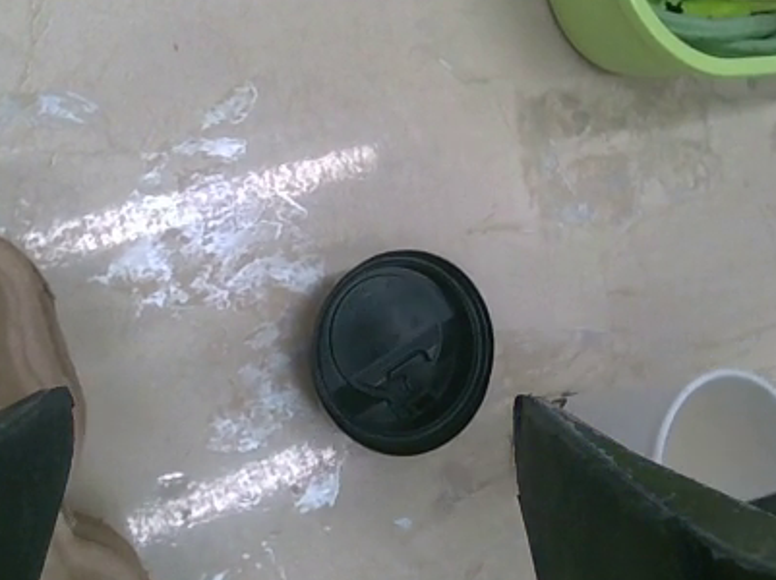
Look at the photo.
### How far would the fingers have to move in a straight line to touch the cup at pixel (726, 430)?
Measured from the fingertips, the cup at pixel (726, 430) is 30.6 cm away.

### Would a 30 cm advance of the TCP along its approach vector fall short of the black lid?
nope

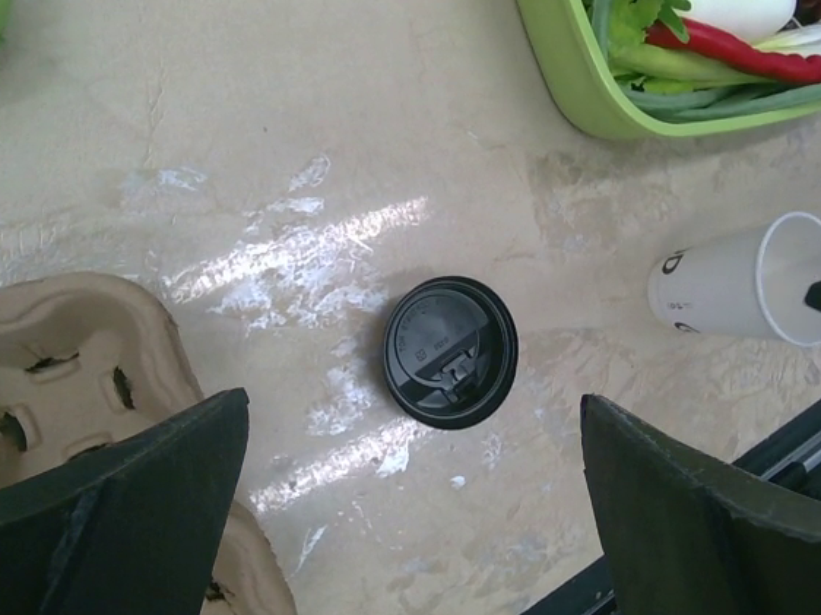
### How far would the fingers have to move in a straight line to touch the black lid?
Measured from the fingertips, the black lid is 22.2 cm away.

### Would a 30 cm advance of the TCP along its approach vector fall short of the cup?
nope

